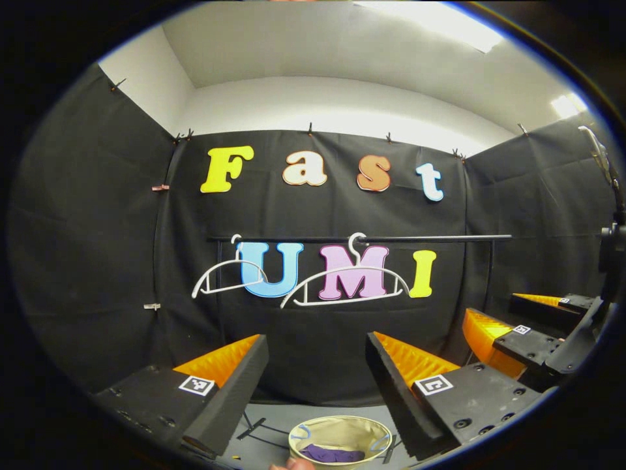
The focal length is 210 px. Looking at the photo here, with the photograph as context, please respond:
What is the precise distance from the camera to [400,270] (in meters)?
1.01

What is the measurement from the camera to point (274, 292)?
3.195 ft

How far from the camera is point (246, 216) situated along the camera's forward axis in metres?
1.02

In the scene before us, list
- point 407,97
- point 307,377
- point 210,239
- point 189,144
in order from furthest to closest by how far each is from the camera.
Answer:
point 407,97, point 189,144, point 307,377, point 210,239

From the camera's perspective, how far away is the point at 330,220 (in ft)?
3.48

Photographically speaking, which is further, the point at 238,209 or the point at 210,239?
the point at 238,209

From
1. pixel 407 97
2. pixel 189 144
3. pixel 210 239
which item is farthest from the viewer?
pixel 407 97

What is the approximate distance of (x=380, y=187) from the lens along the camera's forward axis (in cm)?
108.8

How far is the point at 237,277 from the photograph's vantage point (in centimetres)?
97.6

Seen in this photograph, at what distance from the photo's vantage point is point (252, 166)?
3.478 feet

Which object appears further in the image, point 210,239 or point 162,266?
point 162,266

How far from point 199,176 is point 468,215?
1.66 metres

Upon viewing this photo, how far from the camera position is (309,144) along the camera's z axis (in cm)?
111.2

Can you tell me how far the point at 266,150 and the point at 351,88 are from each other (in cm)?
128.8

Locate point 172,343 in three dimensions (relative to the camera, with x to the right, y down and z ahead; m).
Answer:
(-0.842, 0.723, 0.868)

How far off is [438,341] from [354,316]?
0.65m

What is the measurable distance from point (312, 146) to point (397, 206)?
2.031ft

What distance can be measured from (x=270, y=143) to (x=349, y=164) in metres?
0.48

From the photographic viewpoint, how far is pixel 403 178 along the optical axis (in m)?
1.10

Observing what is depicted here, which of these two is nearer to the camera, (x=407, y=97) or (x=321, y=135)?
(x=321, y=135)

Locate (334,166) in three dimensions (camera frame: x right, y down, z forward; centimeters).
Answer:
(12.1, -43.8, 110.6)

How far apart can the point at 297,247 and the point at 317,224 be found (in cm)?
16.8

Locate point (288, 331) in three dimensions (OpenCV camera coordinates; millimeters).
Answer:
(-124, 545, 929)
